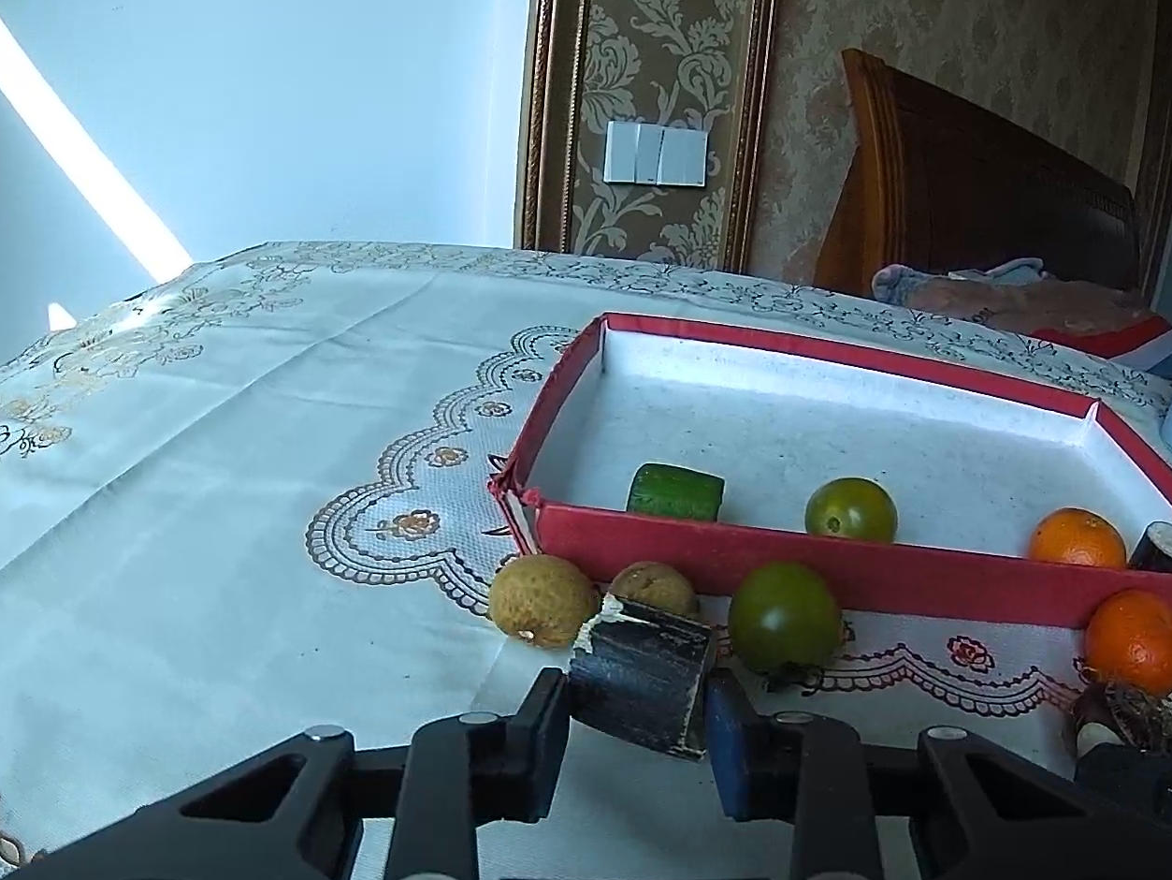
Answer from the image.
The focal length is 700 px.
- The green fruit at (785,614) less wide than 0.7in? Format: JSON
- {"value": false}
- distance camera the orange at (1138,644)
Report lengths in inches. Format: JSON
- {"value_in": 7.5}
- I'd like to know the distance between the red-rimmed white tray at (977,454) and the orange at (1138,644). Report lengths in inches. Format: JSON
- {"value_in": 6.9}
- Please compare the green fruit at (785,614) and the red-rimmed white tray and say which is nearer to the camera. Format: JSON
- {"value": "green fruit"}
